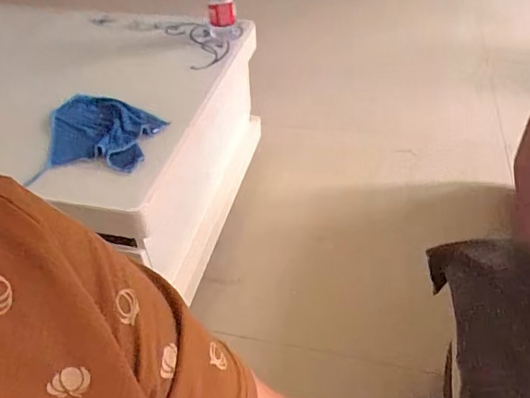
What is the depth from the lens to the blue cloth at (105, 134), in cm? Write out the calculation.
Opposite edges: (24, 185), (168, 123)
True size across the view ≈ 28.6 cm
Size in pixels = √((168 − 24)² + (185 − 123)²) = 157 px
Focal length ≈ 480 px
Depth = focal length × true size ÷ size in pixels = 480 × 28.6 ÷ 157 = 87.4 cm
